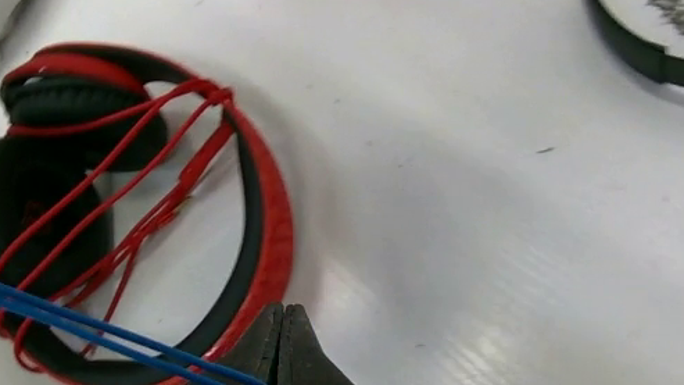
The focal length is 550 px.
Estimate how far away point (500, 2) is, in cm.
28.5
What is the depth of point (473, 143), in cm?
26.4
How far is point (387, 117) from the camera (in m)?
0.286
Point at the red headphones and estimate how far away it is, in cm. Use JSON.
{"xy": [40, 252], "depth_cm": 26.4}
